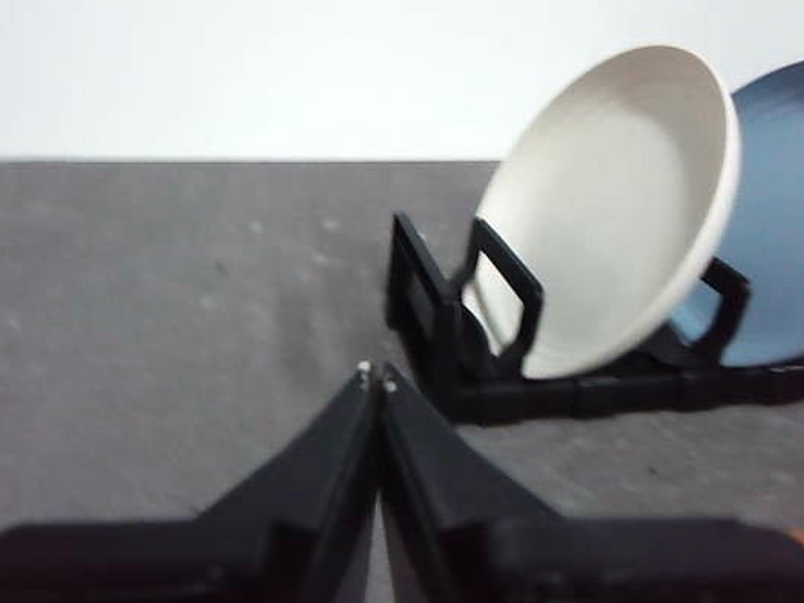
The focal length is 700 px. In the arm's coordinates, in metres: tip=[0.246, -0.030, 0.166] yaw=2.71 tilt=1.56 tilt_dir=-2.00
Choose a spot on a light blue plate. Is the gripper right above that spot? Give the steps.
Light blue plate: pixel (789, 238)
Spot straight below the gripper: below the image
Gap right in the image ≈ 0.251 m
Gap up in the image ≈ 0.296 m
Image right, in the arm's axes = (cos(yaw), sin(yaw)) = (cos(2.71), sin(2.71)) = (-0.908, 0.418)
Image up, in the arm's axes = (-sin(yaw), cos(yaw)) = (-0.418, -0.908)
Move = gap right × image right + gap up × image up = 0.251 × (-0.908, 0.418) + 0.296 × (-0.418, -0.908) = (-0.352, -0.164) m
Goal = tip + move = (0.246, -0.030) + (-0.352, -0.164) = (-0.106, -0.194) m
Distance to move = √((-0.352)² + (-0.164)²) = 0.388 m
Lined up (within 0.02 m)? 0.388 ≥ 0.02, so no
